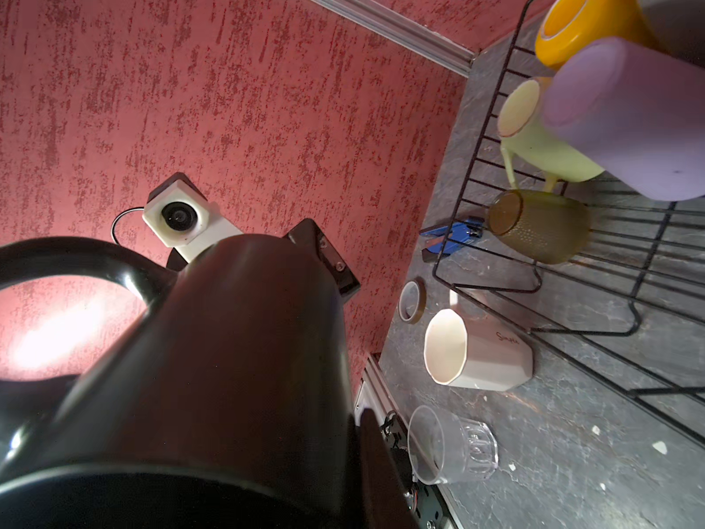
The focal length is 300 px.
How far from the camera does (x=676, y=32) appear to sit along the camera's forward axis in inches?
8.80

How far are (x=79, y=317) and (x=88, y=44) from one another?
0.524 meters

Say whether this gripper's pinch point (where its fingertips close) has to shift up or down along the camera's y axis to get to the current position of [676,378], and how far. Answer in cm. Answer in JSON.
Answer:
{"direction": "down", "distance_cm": 3.9}

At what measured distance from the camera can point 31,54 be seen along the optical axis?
520 millimetres

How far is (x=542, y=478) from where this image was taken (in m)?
0.340

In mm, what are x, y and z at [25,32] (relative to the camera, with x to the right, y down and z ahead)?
(-602, -398, 512)

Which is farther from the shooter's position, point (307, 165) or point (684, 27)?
point (307, 165)

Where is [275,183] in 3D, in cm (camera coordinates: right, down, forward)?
(-17.9, -17.5, 67.5)

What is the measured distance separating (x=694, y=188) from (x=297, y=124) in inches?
24.45

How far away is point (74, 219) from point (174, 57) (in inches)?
14.83

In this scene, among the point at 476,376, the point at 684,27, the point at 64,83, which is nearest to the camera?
the point at 684,27

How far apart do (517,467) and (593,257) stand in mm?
244

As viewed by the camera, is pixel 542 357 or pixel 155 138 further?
pixel 155 138

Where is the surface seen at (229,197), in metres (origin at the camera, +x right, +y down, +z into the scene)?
(-0.279, -0.142, 0.658)

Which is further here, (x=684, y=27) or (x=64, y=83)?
(x=64, y=83)

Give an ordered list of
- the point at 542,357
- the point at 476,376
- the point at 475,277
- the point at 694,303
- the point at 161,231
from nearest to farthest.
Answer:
the point at 161,231, the point at 694,303, the point at 476,376, the point at 542,357, the point at 475,277

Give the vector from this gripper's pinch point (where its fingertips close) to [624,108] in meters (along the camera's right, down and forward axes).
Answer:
(0.184, -0.145, 0.106)

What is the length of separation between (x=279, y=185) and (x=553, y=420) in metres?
0.615

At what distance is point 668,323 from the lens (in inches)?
10.54

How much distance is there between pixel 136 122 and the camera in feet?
1.917

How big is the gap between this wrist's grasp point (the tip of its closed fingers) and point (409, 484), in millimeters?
519

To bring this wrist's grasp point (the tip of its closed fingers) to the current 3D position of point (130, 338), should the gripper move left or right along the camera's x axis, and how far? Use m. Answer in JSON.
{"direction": "left", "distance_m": 0.053}

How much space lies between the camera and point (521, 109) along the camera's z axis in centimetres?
30.4

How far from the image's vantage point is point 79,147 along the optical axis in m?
0.570

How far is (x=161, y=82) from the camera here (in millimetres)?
580

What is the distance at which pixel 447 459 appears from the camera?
1.193 feet

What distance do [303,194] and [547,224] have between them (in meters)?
0.511
